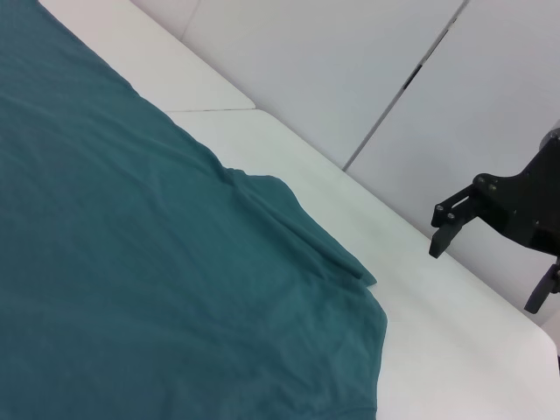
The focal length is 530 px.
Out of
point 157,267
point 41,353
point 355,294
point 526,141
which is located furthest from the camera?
point 526,141

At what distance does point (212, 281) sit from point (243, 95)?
0.532 m

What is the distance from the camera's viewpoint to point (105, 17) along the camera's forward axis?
82.4 centimetres

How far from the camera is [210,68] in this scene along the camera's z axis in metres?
0.921

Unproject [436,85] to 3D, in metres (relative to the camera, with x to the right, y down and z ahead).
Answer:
(0.236, -0.187, 0.783)

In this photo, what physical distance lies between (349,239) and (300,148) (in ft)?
0.775

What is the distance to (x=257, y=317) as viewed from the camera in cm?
42.8

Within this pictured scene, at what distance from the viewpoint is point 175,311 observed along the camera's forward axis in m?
0.381

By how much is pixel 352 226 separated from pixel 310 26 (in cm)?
35.3

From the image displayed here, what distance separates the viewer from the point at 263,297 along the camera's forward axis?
454 millimetres

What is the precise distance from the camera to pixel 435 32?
775 millimetres

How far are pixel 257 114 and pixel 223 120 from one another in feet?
0.402

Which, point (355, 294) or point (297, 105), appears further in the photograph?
point (297, 105)

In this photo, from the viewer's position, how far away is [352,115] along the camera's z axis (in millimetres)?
847

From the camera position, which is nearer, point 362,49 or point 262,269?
point 262,269

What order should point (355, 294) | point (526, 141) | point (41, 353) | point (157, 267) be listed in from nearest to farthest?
point (41, 353), point (157, 267), point (355, 294), point (526, 141)

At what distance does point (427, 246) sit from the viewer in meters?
0.797

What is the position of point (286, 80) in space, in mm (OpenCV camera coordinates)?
(21, -220, 884)

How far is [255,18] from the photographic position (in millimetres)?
887

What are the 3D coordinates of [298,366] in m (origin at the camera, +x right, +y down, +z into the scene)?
(0.019, 0.117, 0.408)

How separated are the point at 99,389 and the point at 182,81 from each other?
22.36 inches

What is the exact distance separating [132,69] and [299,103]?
11.23 inches

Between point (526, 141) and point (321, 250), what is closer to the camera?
point (321, 250)
